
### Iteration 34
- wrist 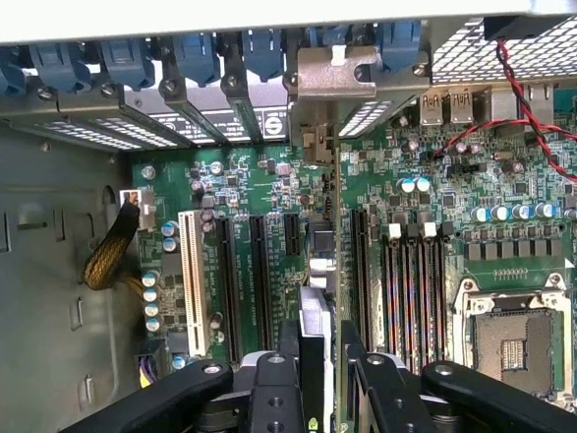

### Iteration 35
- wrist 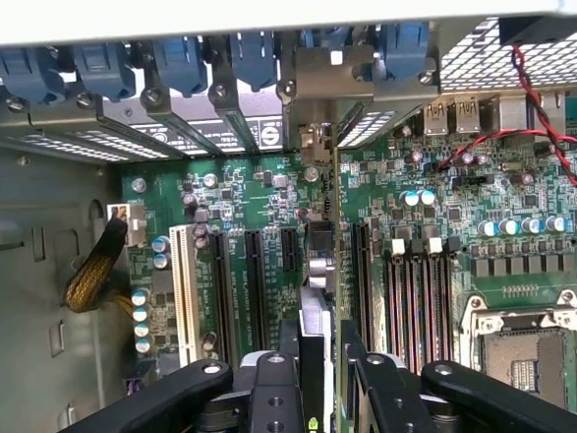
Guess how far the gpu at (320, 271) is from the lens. 16.0 cm
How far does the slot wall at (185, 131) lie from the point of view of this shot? 14.9 cm
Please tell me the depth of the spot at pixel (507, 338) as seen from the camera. 22.5 cm
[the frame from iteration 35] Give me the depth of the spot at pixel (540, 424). 7.7 cm
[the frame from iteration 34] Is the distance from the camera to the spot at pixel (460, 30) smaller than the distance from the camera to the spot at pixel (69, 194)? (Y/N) Y
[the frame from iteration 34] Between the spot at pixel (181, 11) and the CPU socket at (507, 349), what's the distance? 25.8 cm
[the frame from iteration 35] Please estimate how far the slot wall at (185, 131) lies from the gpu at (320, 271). 7.7 cm
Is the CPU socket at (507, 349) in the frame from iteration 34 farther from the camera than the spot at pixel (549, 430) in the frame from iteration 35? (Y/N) Y
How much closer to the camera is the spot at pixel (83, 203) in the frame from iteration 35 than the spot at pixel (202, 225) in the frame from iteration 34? 3.6 cm
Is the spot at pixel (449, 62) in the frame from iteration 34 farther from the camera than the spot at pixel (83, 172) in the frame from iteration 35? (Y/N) N
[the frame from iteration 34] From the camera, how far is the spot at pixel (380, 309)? 23.8 cm
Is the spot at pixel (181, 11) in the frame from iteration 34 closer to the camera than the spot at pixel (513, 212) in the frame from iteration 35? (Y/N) Y
